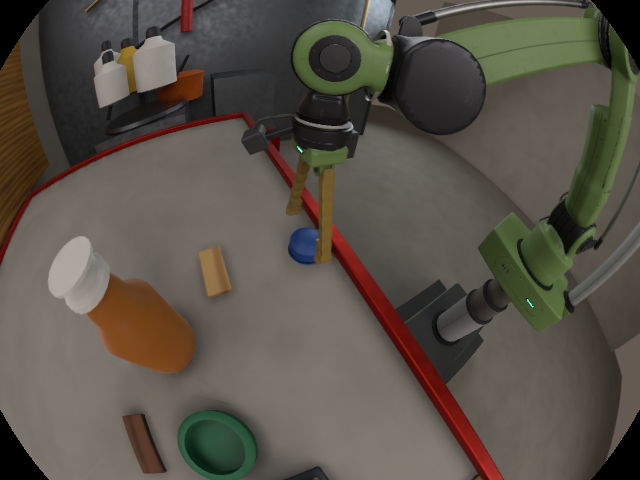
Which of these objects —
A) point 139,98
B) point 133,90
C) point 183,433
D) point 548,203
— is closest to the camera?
point 183,433

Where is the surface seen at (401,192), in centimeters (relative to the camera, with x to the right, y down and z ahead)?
(81.2, -47.3, 203.6)

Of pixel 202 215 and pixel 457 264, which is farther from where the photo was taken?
pixel 457 264

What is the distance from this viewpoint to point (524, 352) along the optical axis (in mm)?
1018

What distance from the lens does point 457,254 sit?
5.224 feet

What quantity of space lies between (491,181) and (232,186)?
411.7cm

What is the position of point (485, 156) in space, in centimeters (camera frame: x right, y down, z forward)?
(290.7, -146.7, 286.3)

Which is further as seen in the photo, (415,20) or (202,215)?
(202,215)

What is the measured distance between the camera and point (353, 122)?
8.763 ft

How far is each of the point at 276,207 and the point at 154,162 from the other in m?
0.523

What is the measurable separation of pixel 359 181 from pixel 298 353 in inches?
76.11

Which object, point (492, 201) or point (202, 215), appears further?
point (492, 201)

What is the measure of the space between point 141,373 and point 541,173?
4314mm

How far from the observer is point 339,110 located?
17.7 cm

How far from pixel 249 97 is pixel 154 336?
175.7 cm

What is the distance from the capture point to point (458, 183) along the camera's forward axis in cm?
247.9

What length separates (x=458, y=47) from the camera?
0.104 m

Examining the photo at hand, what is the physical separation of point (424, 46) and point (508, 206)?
368.6 centimetres

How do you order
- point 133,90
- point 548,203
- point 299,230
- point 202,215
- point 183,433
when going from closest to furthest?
point 183,433, point 299,230, point 202,215, point 133,90, point 548,203

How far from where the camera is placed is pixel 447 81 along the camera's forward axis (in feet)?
0.432

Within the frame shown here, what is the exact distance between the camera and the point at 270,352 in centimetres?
29.3

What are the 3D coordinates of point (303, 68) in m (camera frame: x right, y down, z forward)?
(-0.014, -0.143, 0.143)

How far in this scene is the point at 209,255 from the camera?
373 mm
